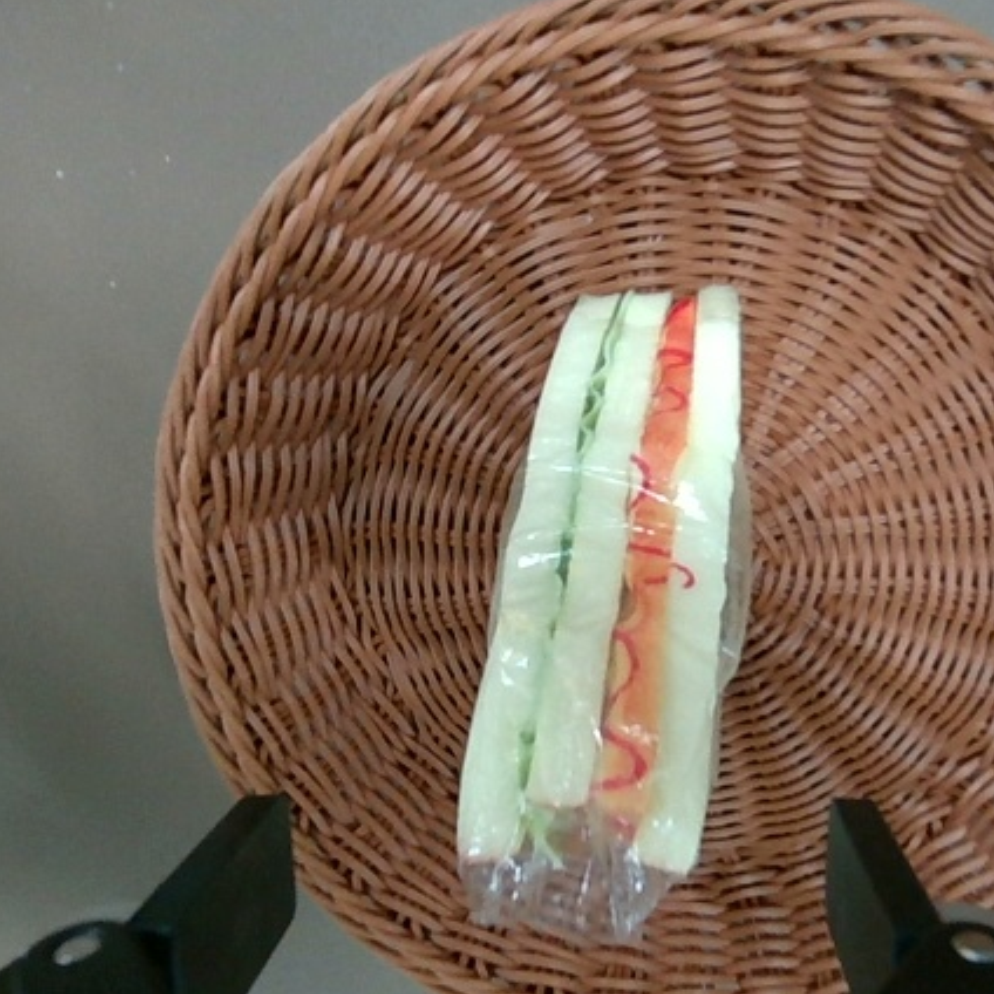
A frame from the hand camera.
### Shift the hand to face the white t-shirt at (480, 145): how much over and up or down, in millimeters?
I can't spot any white t-shirt.

### Give a pixel on a sandwich, and its distance along the optical axis in millimeters.
(617, 556), 199 mm

